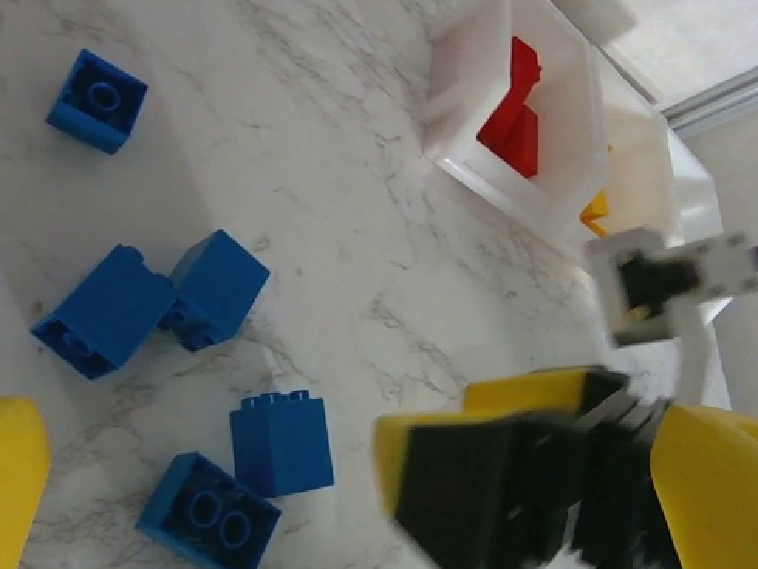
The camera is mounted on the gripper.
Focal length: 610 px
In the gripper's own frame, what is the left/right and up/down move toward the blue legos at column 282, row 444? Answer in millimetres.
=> The in-plane displacement from the gripper axis to the blue legos at column 282, row 444 amounts to 29 millimetres left and 129 millimetres down.
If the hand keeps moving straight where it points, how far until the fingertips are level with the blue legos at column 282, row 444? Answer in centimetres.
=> The fingertips would come level with the blue legos at column 282, row 444 after a forward move of 11.3 centimetres.
